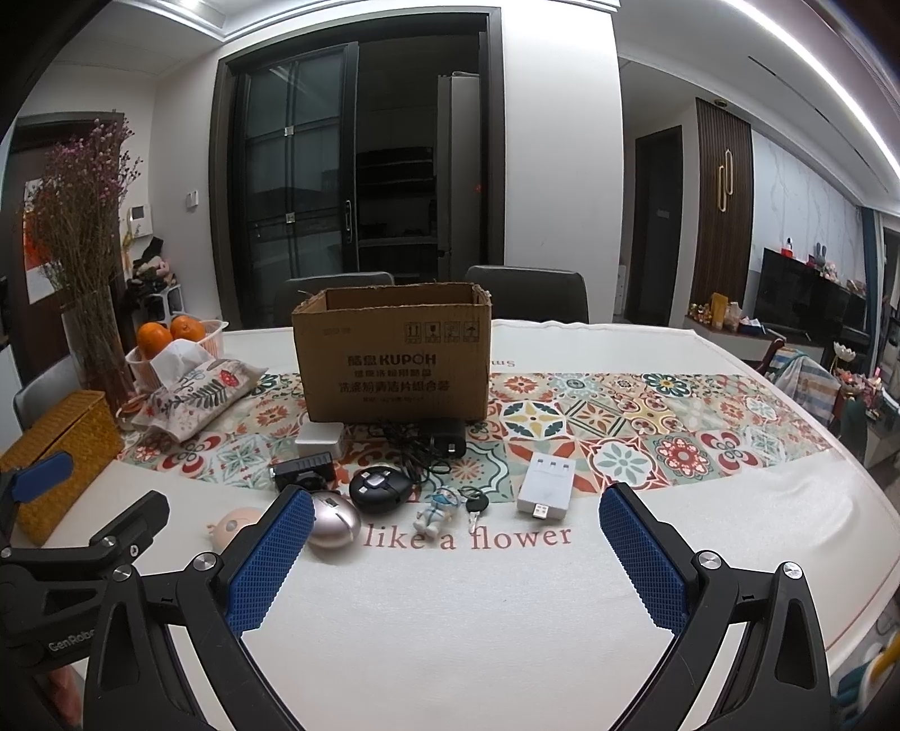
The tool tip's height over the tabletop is 15 centimeters.
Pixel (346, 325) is 13 centimeters above the tabletop.
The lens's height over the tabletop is 24 centimeters.
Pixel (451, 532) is 0 centimeters above the tabletop.
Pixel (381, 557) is 0 centimeters above the tabletop.
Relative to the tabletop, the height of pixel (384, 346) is 11 centimeters.
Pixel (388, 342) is 11 centimeters above the tabletop.
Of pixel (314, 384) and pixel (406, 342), pixel (406, 342) is higher.
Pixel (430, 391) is 5 centimeters above the tabletop.
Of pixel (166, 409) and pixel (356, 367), pixel (166, 409) is lower.
